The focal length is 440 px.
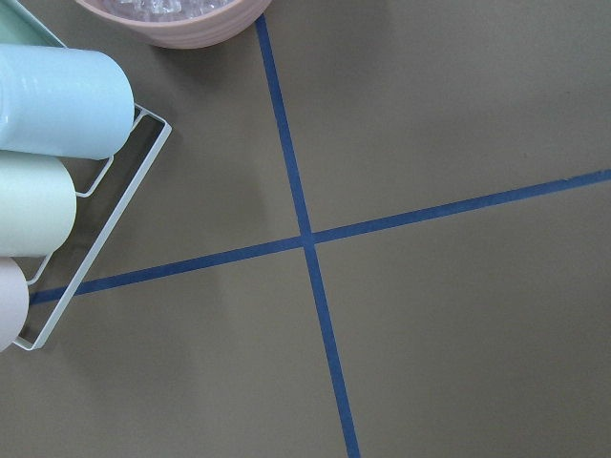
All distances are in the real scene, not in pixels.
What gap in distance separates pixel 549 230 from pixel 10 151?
1.366ft

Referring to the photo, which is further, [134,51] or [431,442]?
[134,51]

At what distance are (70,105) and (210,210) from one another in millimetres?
149

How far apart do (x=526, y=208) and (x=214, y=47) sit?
1.040 ft

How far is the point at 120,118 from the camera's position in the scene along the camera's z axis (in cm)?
30.0

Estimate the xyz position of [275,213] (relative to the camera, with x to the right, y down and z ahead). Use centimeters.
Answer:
(-2.7, -1.6, 39.4)

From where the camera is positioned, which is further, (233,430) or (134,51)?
(134,51)

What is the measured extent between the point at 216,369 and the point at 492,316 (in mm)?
242

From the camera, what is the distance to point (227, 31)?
0.355 metres

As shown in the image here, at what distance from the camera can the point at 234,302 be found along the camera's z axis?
1.270ft

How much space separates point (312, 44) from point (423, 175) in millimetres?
157

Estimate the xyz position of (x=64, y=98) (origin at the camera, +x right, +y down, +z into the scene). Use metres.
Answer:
(-0.147, -0.081, 0.269)

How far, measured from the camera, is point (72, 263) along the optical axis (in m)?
0.391

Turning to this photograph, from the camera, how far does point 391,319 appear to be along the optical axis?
0.384m

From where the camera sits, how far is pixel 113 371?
38.3cm

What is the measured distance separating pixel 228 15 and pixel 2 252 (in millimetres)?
226

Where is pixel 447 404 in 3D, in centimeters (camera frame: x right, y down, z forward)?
(12.0, 14.6, 37.6)

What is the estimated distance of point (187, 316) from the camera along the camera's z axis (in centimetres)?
38.7

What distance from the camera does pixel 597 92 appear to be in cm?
40.0

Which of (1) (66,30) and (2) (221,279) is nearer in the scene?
(2) (221,279)

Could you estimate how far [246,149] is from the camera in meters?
0.401
